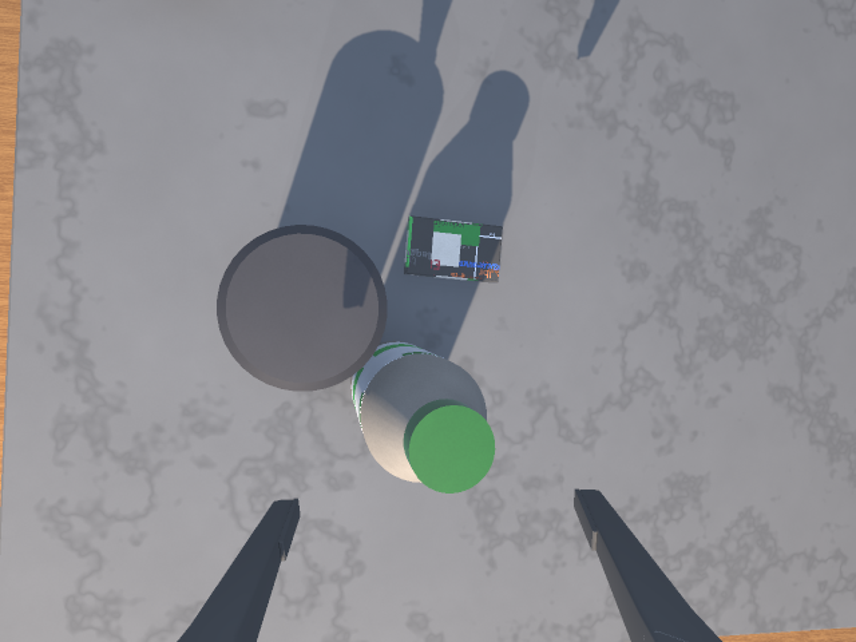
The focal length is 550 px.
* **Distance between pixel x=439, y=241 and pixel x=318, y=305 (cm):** 14.0 centimetres
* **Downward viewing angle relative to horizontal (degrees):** 79°
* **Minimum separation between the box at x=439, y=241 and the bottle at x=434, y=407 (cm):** 4.2 centimetres
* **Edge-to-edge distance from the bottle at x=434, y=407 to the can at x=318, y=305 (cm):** 0.9 centimetres
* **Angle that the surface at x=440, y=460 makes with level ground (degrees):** 0°
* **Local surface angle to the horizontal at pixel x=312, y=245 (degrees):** 0°
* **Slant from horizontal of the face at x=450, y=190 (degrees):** 0°
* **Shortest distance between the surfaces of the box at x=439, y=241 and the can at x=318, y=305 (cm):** 2.7 centimetres
